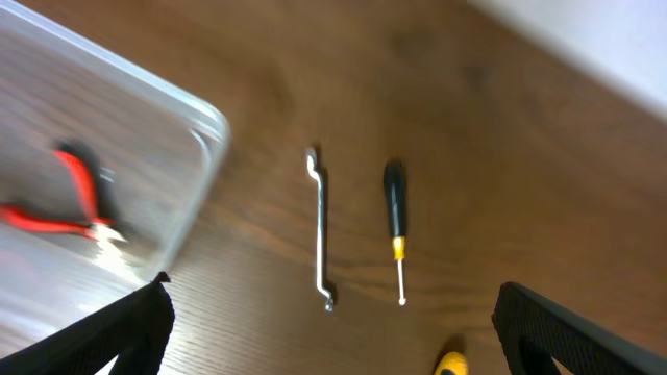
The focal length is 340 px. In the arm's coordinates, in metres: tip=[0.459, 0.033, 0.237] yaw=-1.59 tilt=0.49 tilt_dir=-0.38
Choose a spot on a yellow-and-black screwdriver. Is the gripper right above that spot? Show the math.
Yellow-and-black screwdriver: pixel (394, 181)
Spot straight below the gripper: (285, 227)
Error right in the image ≈ 0.111 m
Error up in the image ≈ 0.047 m
Image right, in the arm's axes = (cos(yaw), sin(yaw)) = (cos(-1.59), sin(-1.59)) = (-0.019, -1.000)
Image up, in the arm's axes = (-sin(yaw), cos(yaw)) = (1.000, -0.019)
Move = error right · image right + error up · image up = 0.111 · (-0.019, -1.000) + 0.047 · (1.000, -0.019) = (0.045, -0.112) m
Target = tip + move = (0.459, 0.033) + (0.045, -0.112) = (0.504, -0.079) m
Distance to move = √(0.045² + (-0.112)²) = 0.121 m
Lined up (within 0.02 m)? 0.121 ≥ 0.02, so no
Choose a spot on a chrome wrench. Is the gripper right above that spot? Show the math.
Chrome wrench: pixel (311, 154)
Spot straight below the gripper: (285, 227)
Error right in the image ≈ 0.025 m
Error up in the image ≈ 0.074 m
Image right, in the arm's axes = (cos(yaw), sin(yaw)) = (cos(-1.59), sin(-1.59)) = (-0.019, -1.000)
Image up, in the arm's axes = (-sin(yaw), cos(yaw)) = (1.000, -0.019)
Move = error right · image right + error up · image up = 0.025 · (-0.019, -1.000) + 0.074 · (1.000, -0.019) = (0.074, -0.026) m
Target = tip + move = (0.459, 0.033) + (0.074, -0.026) = (0.533, 0.007) m
Distance to move = √(0.074² + (-0.026)²) = 0.078 m
Lined up (within 0.02 m)? 0.078 ≥ 0.02, so no
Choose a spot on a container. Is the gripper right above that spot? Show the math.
Container: pixel (81, 98)
Spot straight below the gripper: (285, 227)
Error right in the image ≈ -0.189 m
Error up in the image ≈ 0.121 m
Image right, in the arm's axes = (cos(yaw), sin(yaw)) = (cos(-1.59), sin(-1.59)) = (-0.019, -1.000)
Image up, in the arm's axes = (-sin(yaw), cos(yaw)) = (1.000, -0.019)
Move = error right · image right + error up · image up = -0.189 · (-0.019, -1.000) + 0.121 · (1.000, -0.019) = (0.125, 0.187) m
Target = tip + move = (0.459, 0.033) + (0.125, 0.187) = (0.584, 0.220) m
Distance to move = √(0.125² + 0.187²) = 0.225 m
Lined up (within 0.02 m)? 0.225 ≥ 0.02, so no
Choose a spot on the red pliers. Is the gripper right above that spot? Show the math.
Red pliers: pixel (96, 229)
Spot straight below the gripper: (285, 227)
Error right in the image ≈ -0.175 m
Error up in the image ≈ 0.001 m
Image right, in the arm's axes = (cos(yaw), sin(yaw)) = (cos(-1.59), sin(-1.59)) = (-0.019, -1.000)
Image up, in the arm's axes = (-sin(yaw), cos(yaw)) = (1.000, -0.019)
Move = error right · image right + error up · image up = -0.175 · (-0.019, -1.000) + 0.001 · (1.000, -0.019) = (0.004, 0.175) m
Target = tip + move = (0.459, 0.033) + (0.004, 0.175) = (0.463, 0.208) m
Distance to move = √(0.004² + 0.175²) = 0.175 m
Lined up (within 0.02 m)? 0.175 ≥ 0.02, so no
